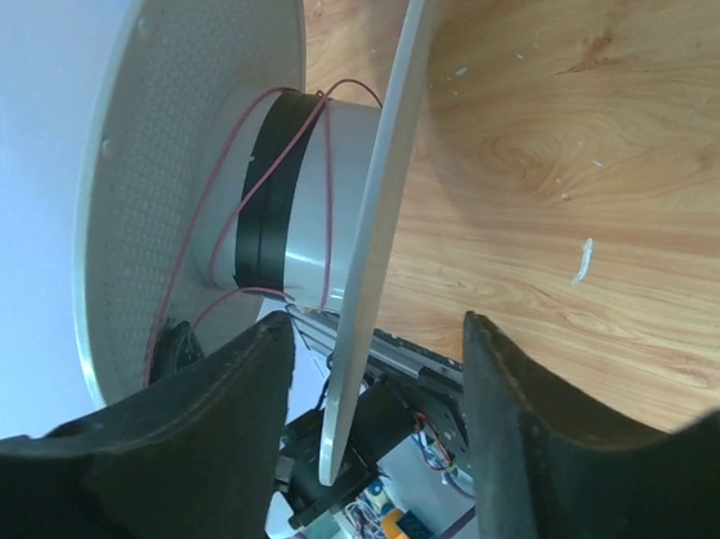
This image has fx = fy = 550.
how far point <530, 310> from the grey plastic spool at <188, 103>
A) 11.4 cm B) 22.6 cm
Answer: B
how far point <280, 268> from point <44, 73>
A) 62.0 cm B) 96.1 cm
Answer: A
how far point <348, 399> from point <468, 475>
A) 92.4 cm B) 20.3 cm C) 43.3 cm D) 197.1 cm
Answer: C
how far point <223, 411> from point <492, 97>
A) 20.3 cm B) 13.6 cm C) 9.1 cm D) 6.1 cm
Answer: A
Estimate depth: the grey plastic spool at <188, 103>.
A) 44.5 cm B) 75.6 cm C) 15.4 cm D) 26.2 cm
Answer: C
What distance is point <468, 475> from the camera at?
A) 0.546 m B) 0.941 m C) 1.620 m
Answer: A
